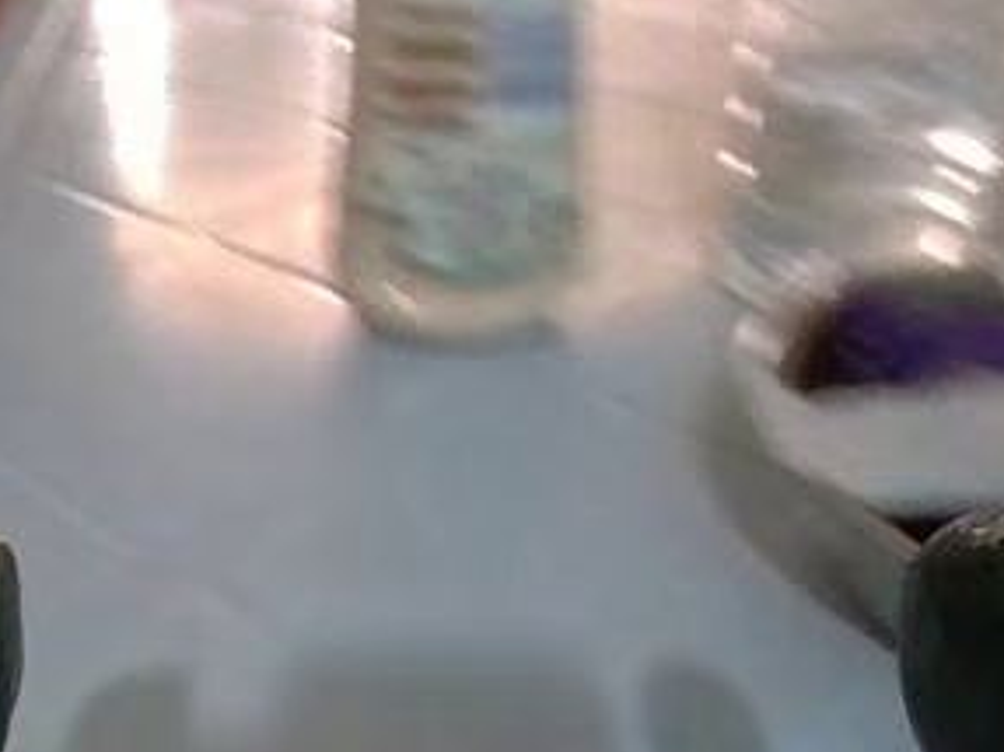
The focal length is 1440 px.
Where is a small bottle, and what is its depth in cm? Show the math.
Position in the image: (467, 78)
Edges: (352, 49), (583, 54)
Size in the image = √((583 - 352)² + (54 - 49)²) = 231 px
Real size ≈ 4.9 cm
Depth = focal length × real size / size in the image = 1440 × 4.9 / 231 = 30.5 cm
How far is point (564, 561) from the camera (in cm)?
25.1
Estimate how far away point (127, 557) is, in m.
0.250
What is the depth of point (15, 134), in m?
0.475
